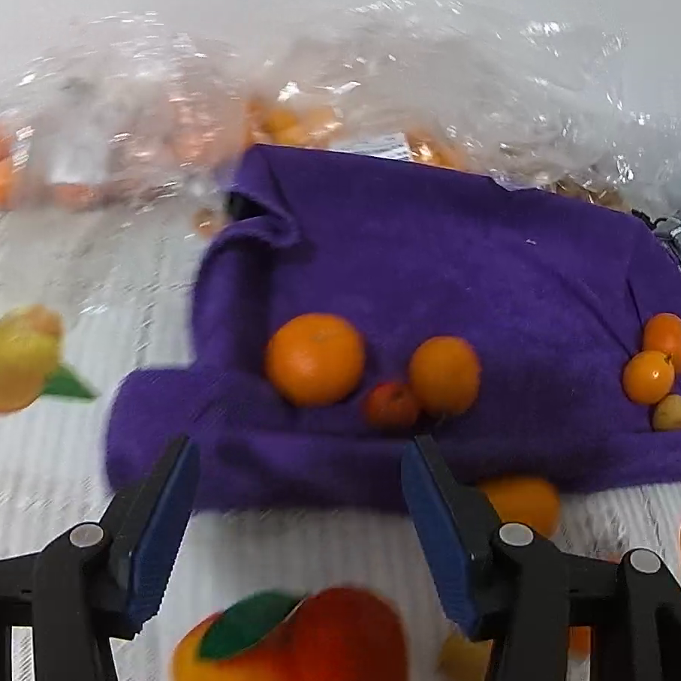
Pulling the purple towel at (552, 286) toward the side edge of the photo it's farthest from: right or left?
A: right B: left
B
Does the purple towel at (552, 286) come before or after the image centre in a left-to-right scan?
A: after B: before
A
